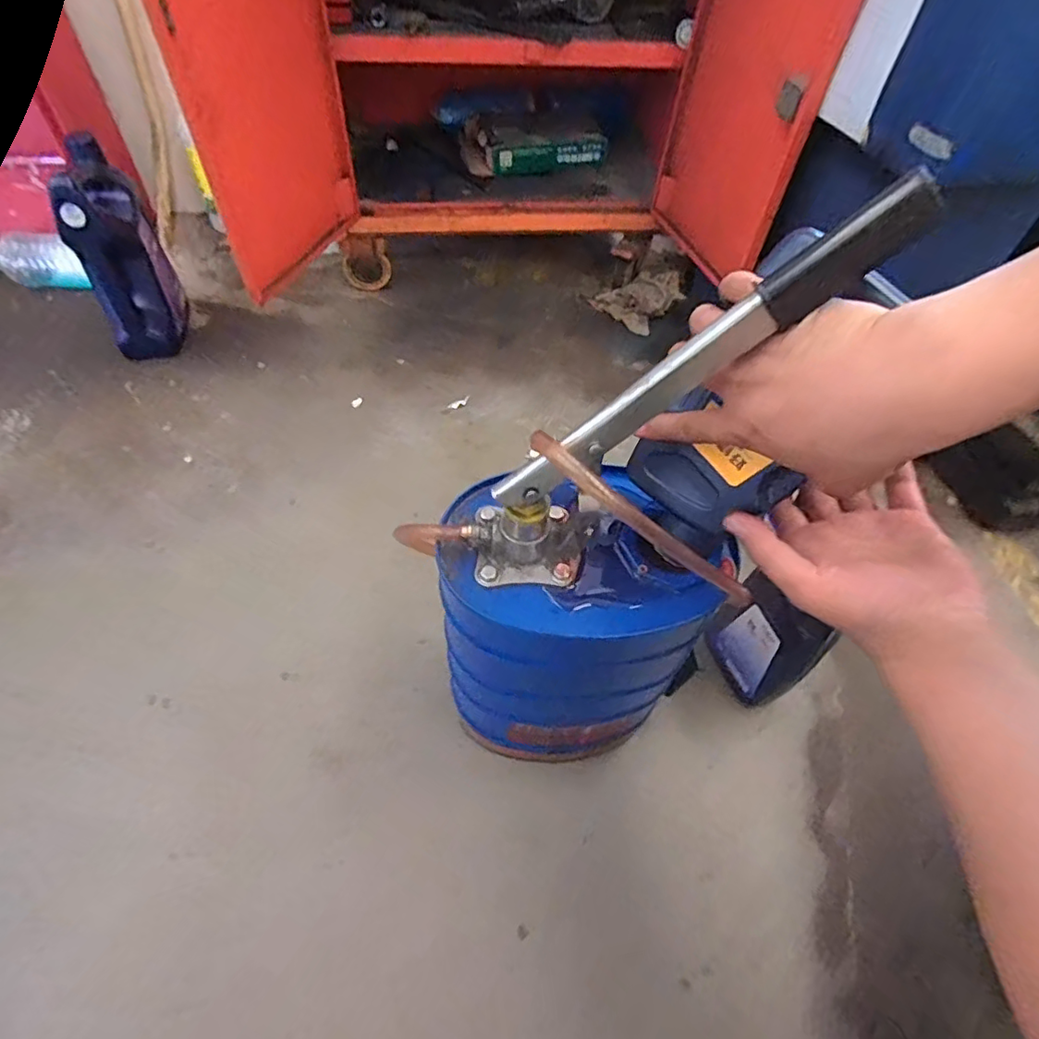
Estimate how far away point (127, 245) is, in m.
0.954
